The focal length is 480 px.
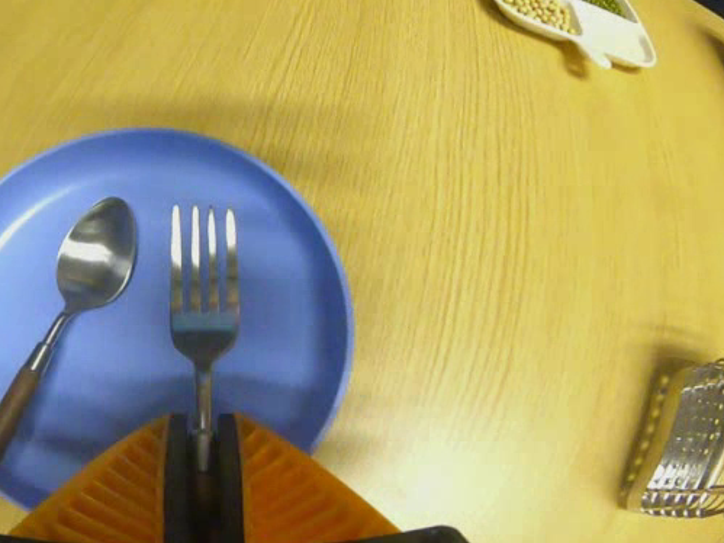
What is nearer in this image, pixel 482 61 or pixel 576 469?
pixel 576 469

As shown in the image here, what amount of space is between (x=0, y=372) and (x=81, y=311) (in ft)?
0.191

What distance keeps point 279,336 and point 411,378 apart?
66mm

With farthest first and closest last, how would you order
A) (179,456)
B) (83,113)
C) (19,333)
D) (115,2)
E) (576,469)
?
(115,2)
(83,113)
(576,469)
(19,333)
(179,456)

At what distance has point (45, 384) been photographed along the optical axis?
0.600 ft

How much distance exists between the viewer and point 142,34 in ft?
0.877

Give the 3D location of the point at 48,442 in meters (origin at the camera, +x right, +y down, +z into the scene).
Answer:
(-0.137, 0.097, 0.173)

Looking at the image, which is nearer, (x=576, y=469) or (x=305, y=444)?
(x=305, y=444)

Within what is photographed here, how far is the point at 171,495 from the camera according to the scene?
91 mm

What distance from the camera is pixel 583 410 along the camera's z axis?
223 millimetres

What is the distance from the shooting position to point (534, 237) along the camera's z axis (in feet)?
0.822

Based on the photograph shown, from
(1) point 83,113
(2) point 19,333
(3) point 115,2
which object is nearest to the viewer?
(2) point 19,333

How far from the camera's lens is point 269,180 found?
0.207 meters

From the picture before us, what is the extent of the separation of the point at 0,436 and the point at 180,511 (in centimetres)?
13.0

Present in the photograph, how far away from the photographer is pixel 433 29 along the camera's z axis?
11.82 inches

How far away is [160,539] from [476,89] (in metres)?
0.306

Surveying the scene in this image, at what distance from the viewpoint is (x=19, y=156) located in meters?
0.223

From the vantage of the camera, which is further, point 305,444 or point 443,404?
point 443,404

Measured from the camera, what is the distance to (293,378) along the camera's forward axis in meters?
0.198

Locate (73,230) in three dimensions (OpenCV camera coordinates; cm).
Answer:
(-13.9, -2.2, 19.9)

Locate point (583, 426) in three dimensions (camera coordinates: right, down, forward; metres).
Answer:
(0.124, 0.091, 0.221)

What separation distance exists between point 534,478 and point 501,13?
0.361 m

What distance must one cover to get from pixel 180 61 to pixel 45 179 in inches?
5.12
